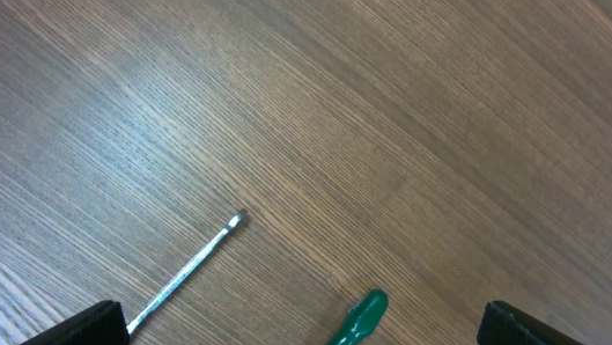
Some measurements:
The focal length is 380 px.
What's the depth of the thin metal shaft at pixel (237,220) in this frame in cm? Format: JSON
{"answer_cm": 25.9}

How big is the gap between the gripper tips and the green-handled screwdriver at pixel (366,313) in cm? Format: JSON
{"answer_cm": 17.5}

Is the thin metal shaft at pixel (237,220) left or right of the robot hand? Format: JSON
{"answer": "left"}

